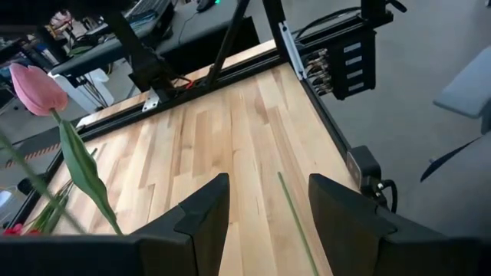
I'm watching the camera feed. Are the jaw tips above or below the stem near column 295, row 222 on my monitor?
above
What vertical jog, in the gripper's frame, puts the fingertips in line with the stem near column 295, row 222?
17.5 centimetres down
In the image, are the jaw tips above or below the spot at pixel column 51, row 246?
above
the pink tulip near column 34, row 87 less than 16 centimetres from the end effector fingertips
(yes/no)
no
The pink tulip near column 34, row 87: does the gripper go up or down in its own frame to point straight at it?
up
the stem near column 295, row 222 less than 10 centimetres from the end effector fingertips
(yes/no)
no
